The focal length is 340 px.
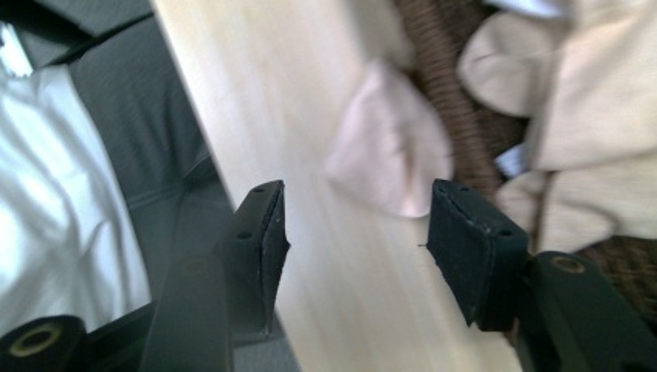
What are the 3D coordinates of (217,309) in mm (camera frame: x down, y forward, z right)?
(20, 55, -18)

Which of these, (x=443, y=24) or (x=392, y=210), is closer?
(x=443, y=24)

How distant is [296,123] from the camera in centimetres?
26.2

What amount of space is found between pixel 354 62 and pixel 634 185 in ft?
0.619

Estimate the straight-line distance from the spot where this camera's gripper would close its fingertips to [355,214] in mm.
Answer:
153

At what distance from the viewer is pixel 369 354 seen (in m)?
0.282

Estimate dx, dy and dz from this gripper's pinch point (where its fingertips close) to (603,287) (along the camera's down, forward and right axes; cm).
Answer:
(1.1, -5.4, 4.0)

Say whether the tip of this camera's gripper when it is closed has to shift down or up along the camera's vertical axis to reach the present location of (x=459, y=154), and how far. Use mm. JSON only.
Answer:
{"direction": "up", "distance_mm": 27}

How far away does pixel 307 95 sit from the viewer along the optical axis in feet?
0.843

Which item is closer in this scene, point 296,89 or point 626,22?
point 626,22

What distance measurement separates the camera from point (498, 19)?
0.689ft

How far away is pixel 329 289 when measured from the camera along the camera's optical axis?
0.911ft

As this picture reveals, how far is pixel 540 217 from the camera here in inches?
8.04

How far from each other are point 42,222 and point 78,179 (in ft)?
0.168

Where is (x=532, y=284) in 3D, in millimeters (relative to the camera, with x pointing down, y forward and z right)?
(19, 66, 40)

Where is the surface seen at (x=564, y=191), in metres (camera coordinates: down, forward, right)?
(0.003, 0.196, 0.139)

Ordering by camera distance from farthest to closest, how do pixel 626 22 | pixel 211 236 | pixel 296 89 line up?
pixel 211 236
pixel 296 89
pixel 626 22

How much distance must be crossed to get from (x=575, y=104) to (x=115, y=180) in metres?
0.418

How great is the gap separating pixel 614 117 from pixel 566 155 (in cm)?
3.0

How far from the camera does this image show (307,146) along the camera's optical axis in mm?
263

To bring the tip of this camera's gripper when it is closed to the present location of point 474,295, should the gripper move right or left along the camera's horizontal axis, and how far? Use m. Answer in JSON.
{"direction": "right", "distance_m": 0.025}

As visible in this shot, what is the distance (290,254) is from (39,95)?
1.104 ft

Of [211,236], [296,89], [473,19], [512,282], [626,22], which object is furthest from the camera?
[211,236]

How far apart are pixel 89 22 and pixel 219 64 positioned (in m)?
1.045

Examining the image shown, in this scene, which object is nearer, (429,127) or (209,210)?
(429,127)

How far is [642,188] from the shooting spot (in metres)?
0.191

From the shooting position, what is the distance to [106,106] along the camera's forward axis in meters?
0.363
